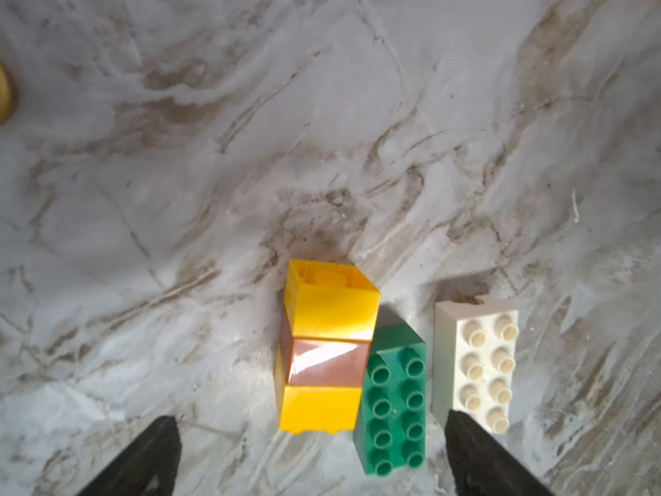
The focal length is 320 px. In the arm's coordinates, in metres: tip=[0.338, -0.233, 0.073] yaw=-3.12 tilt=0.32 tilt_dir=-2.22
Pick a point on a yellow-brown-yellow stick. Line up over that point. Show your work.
Yellow-brown-yellow stick: at (325, 346)
Where the gripper would land: (296, 369)
Offset right in the image ~ 0.011 m
Offset up in the image ~ 0.009 m
Image right, in the arm's axes = (cos(yaw), sin(yaw)) = (cos(-3.12), sin(-3.12)) = (-1.000, -0.022)
Image up, in the arm's axes = (-sin(yaw), cos(yaw)) = (0.022, -1.000)
Move = offset right * image right + offset up * image up = 0.011 * (-1.000, -0.022) + 0.009 * (0.022, -1.000) = (-0.011, -0.009) m
Goal = tip + move = (0.338, -0.233) + (-0.011, -0.009) = (0.327, -0.242) m
Length of the move = sqrt((-0.011)**2 + (-0.009)**2) = 0.014 m
Lined up before the move (within 0.02 m)? 0.014 < 0.02, so yes
